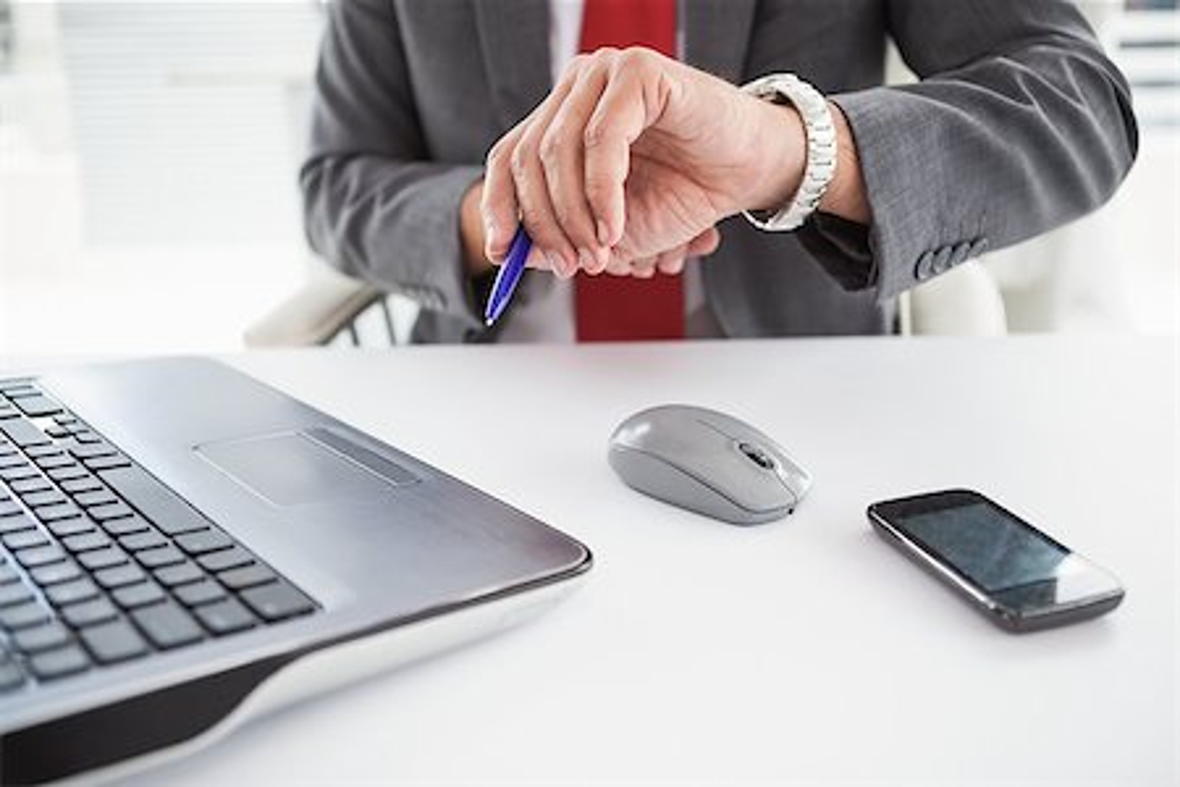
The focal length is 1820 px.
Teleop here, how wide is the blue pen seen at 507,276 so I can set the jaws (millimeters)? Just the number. 10
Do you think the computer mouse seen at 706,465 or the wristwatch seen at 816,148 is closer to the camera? computer mouse
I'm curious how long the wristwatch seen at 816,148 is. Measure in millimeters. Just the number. 75
